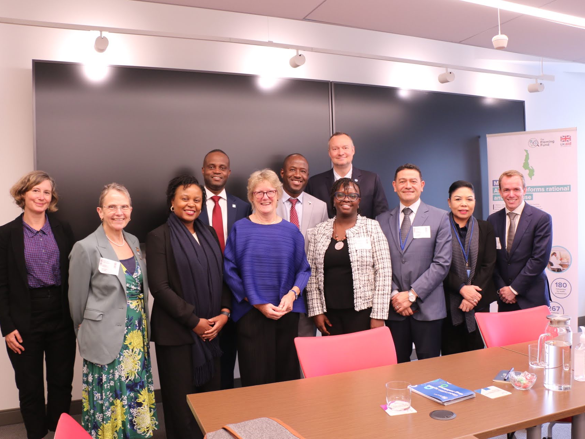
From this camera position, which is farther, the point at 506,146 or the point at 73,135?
the point at 506,146

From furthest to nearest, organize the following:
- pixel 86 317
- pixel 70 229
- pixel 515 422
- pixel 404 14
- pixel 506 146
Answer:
pixel 506 146 → pixel 404 14 → pixel 70 229 → pixel 86 317 → pixel 515 422

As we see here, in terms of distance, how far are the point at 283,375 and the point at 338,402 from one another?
1.34 m

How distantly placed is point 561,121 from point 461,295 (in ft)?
13.5

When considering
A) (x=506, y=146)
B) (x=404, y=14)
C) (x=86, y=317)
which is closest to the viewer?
(x=86, y=317)

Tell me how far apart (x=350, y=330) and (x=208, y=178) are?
157 cm

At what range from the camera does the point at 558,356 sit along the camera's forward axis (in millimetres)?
1963

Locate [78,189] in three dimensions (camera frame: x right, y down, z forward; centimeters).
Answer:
(-168, -23, 380)

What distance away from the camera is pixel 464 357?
7.72 feet

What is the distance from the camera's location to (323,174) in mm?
4069

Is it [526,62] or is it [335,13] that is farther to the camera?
[526,62]

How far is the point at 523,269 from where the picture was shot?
3661 mm

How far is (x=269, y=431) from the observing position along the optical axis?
148 cm

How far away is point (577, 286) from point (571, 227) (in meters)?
0.91

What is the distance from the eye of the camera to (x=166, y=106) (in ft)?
13.3

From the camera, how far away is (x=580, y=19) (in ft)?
13.2

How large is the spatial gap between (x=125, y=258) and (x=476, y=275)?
245cm

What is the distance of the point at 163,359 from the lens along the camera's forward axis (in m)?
2.95

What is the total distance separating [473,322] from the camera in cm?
339

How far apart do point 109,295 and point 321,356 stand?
1.34m

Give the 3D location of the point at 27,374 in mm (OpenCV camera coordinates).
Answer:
(-1711, 1002, 3128)

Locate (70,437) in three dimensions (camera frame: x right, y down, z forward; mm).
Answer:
(-632, 622, 1377)

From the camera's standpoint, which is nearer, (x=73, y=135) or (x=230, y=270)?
(x=230, y=270)
